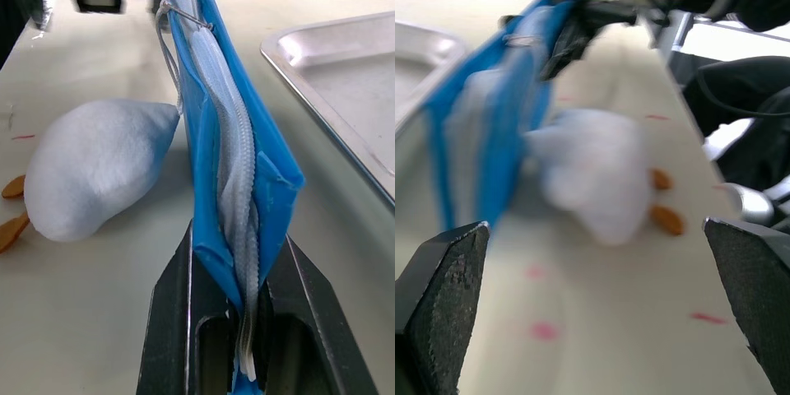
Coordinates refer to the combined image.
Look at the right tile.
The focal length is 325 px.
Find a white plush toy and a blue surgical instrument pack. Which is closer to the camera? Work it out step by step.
White plush toy: at (603, 182), depth ≈ 16.8 cm
Blue surgical instrument pack: at (496, 111), depth ≈ 12.5 cm
Compare the depths: 12.5 < 16.8
Closer: blue surgical instrument pack
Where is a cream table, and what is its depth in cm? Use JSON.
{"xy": [592, 329], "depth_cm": 14.8}
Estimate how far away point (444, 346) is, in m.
0.07
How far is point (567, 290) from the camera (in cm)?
16.0
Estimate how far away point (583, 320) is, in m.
0.15
